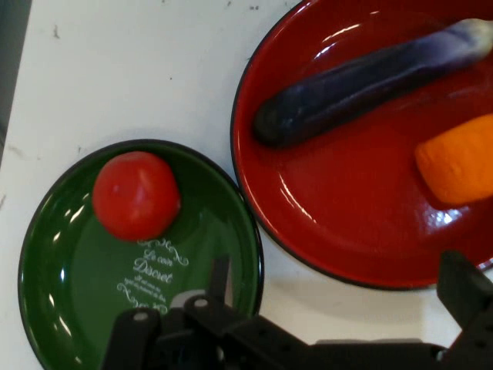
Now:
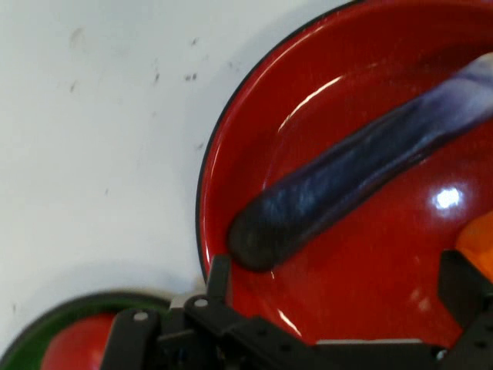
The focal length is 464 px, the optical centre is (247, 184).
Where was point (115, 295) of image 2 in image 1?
[163, 144]
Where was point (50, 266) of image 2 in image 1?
[115, 127]
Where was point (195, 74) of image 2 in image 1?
[257, 6]
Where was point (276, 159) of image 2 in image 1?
[303, 77]
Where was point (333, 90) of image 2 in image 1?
[357, 34]
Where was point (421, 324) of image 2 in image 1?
[379, 210]
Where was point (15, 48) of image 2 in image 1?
out of view
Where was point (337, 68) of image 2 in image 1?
[363, 18]
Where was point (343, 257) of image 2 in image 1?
[334, 155]
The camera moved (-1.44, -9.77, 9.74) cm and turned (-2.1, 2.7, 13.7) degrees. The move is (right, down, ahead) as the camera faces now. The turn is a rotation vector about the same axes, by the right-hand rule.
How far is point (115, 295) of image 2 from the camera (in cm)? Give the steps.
Match in image 1: (163, 144)
Lens distortion: small
Without the rotation = (163, 144) rotated by (2.1, -2.7, -13.7) degrees = (131, 150)
Disparity in y = 150 − 295 = -145 px
Pixels from centre = 150 − 184 = -34 px
Depth = (focal length × move down − pixels from centre × move ahead) ÷ disparity = (464 × (-9.77) − (-34) × 9.74) ÷ (-145) = (-4533.28 − (-331.16)) ÷ (-145) = -4202.12 ÷ (-145) = 29.0 cm
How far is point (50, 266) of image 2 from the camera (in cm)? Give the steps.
Match in image 1: (115, 127)
Lens distortion: small
Without the rotation = (115, 127) rotated by (2.1, -2.7, -13.7) degrees = (79, 145)
Disparity in y = 145 − 266 = -121 px
Pixels from centre = 145 − 184 = -39 px
Depth = (focal length × move down − pixels from centre × move ahead) ÷ disparity = (464 × (-9.77) − (-39) × 9.74) ÷ (-121) = (-4533.28 − (-379.86)) ÷ (-121) = -4153.42 ÷ (-121) = 34.3 cm
